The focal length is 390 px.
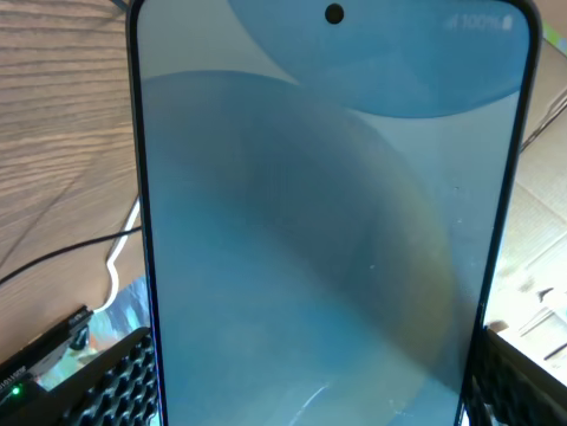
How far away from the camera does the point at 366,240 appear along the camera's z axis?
8.1cm

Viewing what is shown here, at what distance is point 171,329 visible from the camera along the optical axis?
3.51 inches

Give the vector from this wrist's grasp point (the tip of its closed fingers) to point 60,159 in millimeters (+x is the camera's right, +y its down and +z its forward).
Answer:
(-182, -77, 221)

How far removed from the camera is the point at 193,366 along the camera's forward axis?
92 millimetres

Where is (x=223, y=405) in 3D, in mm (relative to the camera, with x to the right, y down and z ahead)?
(-15, 47, 95)

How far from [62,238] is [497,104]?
0.436 m

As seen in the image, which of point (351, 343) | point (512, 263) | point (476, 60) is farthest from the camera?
point (512, 263)

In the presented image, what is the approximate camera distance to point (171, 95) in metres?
0.075

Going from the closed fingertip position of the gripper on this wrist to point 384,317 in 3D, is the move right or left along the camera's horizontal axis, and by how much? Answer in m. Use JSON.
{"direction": "right", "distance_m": 0.019}

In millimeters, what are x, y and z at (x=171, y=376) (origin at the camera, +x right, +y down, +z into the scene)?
(-27, 39, 93)

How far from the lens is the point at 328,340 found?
8.8cm

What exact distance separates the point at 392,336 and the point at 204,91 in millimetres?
66

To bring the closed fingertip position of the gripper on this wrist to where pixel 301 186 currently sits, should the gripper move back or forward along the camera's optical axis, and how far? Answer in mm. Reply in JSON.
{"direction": "back", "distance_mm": 17}

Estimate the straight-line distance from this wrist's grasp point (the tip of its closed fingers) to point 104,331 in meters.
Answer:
1.323

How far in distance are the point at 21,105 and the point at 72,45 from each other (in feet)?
0.162

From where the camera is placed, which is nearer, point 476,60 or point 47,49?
point 476,60

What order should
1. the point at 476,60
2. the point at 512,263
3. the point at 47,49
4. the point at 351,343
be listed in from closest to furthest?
the point at 476,60
the point at 351,343
the point at 47,49
the point at 512,263

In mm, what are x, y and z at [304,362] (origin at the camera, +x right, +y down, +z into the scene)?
(5, 35, 90)

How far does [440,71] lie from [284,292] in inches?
2.15

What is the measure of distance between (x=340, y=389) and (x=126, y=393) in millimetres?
48

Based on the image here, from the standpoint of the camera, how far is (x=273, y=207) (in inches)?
3.15

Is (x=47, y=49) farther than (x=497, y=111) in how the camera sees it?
Yes

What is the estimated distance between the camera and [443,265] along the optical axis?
0.264 feet

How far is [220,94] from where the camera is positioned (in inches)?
2.92

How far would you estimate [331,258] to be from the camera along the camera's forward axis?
0.271 feet
